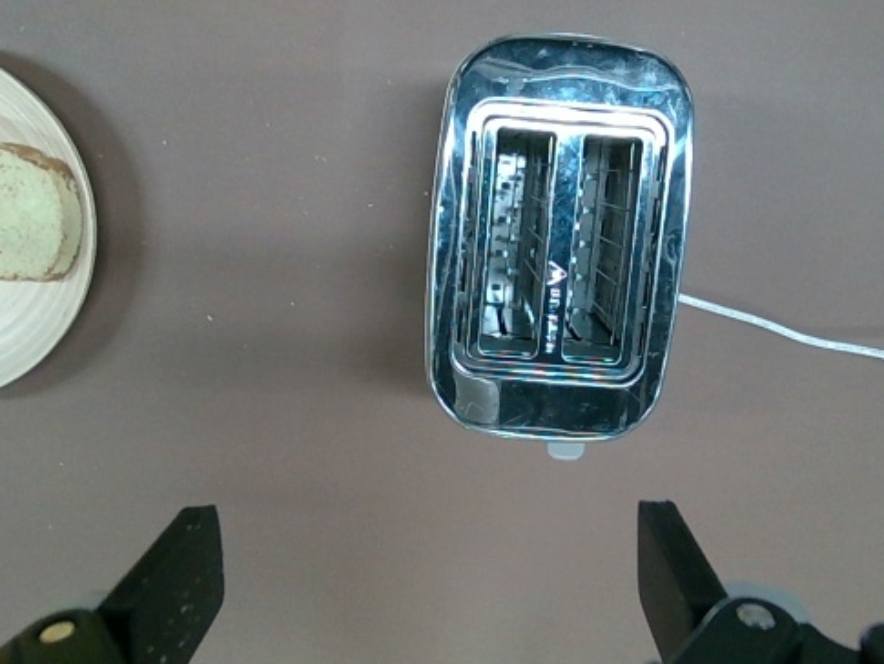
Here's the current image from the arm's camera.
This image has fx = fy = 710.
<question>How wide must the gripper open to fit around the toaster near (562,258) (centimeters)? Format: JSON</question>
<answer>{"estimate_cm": 15.7}</answer>
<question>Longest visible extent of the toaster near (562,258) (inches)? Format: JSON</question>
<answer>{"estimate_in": 9.6}</answer>
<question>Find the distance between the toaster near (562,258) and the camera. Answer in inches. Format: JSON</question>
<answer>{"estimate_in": 16.8}</answer>
